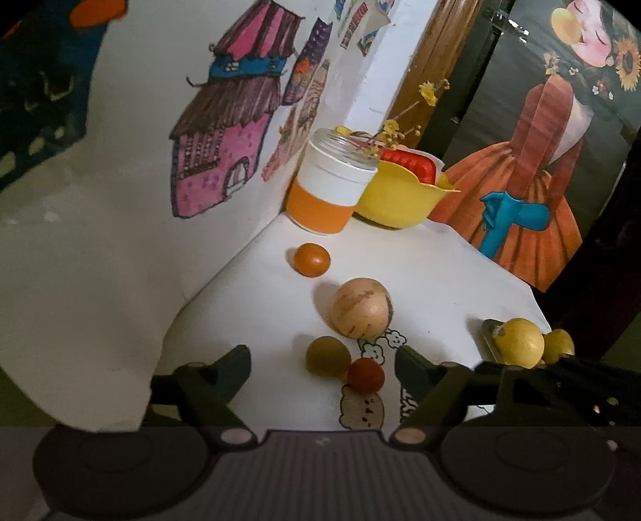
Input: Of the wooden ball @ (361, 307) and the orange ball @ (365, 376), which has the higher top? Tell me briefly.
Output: The one that's taller is the wooden ball.
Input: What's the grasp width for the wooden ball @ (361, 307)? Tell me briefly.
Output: Width-wise, the wooden ball @ (361, 307) comes in at 4.6 cm.
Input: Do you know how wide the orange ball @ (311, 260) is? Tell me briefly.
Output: For the orange ball @ (311, 260), the width is 3.3 cm.
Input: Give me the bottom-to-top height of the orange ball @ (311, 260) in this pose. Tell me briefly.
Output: The orange ball @ (311, 260) rises 2.3 cm from the table.
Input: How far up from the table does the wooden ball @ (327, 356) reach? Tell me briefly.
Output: In this pose, the height of the wooden ball @ (327, 356) is 2.2 cm.
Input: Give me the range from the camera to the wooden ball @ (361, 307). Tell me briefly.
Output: The wooden ball @ (361, 307) appears at a camera distance of 20.8 cm.
